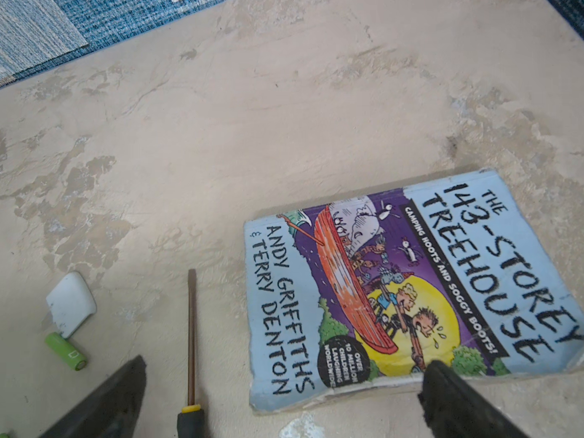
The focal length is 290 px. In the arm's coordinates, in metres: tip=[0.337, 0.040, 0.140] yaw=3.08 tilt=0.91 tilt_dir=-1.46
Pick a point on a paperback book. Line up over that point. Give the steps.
Paperback book: at (409, 297)
Where the gripper would land: (313, 369)
Gap right in the picture ≈ 0.064 m
Gap up in the picture ≈ 0.040 m
Picture right, in the arm's axes = (cos(yaw), sin(yaw)) = (cos(3.08), sin(3.08)) = (-0.998, 0.062)
Picture up, in the arm's axes = (-sin(yaw), cos(yaw)) = (-0.062, -0.998)
Move = gap right * picture right + gap up * picture up = 0.064 * (-0.998, 0.062) + 0.040 * (-0.062, -0.998) = (-0.066, -0.036) m
New position = tip + move = (0.337, 0.040) + (-0.066, -0.036) = (0.271, 0.004) m
Distance to move = sqrt((-0.066)^2 + (-0.036)^2) = 0.075 m
Lined up before moving (within 0.02 m)? 0.075 >= 0.02, so no
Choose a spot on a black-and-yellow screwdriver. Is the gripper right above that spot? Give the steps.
Black-and-yellow screwdriver: at (191, 364)
Where the gripper would land: (313, 369)
Gap right in the picture ≈ -0.098 m
Gap up in the picture ≈ 0.002 m
Picture right, in the arm's axes = (cos(yaw), sin(yaw)) = (cos(3.08), sin(3.08)) = (-0.998, 0.062)
Picture up, in the arm's axes = (-sin(yaw), cos(yaw)) = (-0.062, -0.998)
Move = gap right * picture right + gap up * picture up = -0.098 * (-0.998, 0.062) + 0.002 * (-0.062, -0.998) = (0.098, -0.008) m
New position = tip + move = (0.337, 0.040) + (0.098, -0.008) = (0.435, 0.032) m
Distance to move = sqrt(0.098^2 + (-0.008)^2) = 0.098 m
Lined up (within 0.02 m)? 0.098 >= 0.02, so no
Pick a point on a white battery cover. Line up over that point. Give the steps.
White battery cover: at (70, 305)
Where the gripper would land: (313, 369)
Gap right in the picture ≈ -0.223 m
Gap up in the picture ≈ 0.047 m
Picture right, in the arm's axes = (cos(yaw), sin(yaw)) = (cos(3.08), sin(3.08)) = (-0.998, 0.062)
Picture up, in the arm's axes = (-sin(yaw), cos(yaw)) = (-0.062, -0.998)
Move = gap right * picture right + gap up * picture up = -0.223 * (-0.998, 0.062) + 0.047 * (-0.062, -0.998) = (0.220, -0.061) m
New position = tip + move = (0.337, 0.040) + (0.220, -0.061) = (0.557, -0.021) m
Distance to move = sqrt(0.220^2 + (-0.061)^2) = 0.228 m
Lined up before moving (within 0.02 m)? 0.228 >= 0.02, so no
